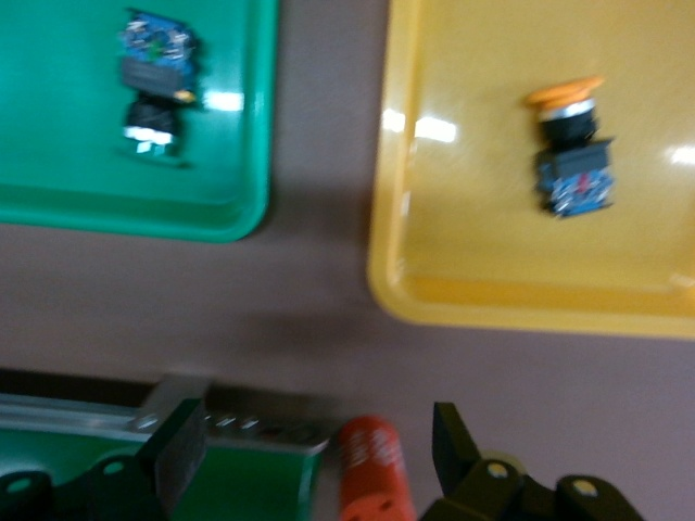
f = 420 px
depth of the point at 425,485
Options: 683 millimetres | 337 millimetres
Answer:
337 millimetres
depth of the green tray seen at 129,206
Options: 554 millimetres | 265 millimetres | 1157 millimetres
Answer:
265 millimetres
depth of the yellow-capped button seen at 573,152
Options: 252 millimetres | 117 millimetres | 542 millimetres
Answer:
252 millimetres
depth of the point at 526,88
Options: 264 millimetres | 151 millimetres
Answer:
264 millimetres
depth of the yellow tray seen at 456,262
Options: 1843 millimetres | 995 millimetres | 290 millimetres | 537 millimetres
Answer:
290 millimetres
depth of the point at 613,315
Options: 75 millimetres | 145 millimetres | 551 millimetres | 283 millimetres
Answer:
283 millimetres
